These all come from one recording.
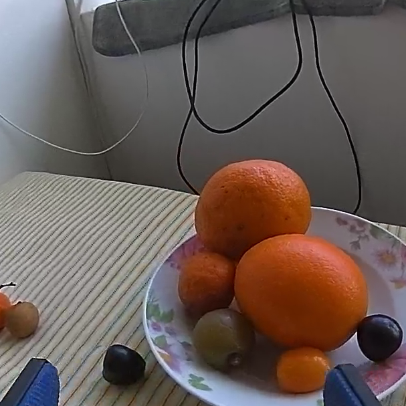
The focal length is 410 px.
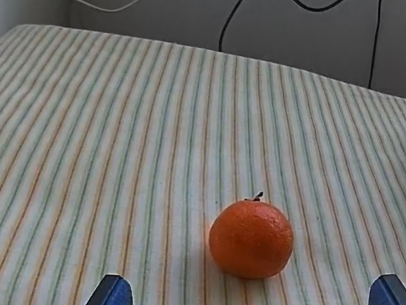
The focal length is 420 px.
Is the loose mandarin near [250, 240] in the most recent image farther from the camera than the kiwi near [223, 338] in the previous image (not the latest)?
no
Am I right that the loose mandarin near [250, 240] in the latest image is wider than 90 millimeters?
no
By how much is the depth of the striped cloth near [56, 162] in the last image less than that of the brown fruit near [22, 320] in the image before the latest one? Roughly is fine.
69 millimeters
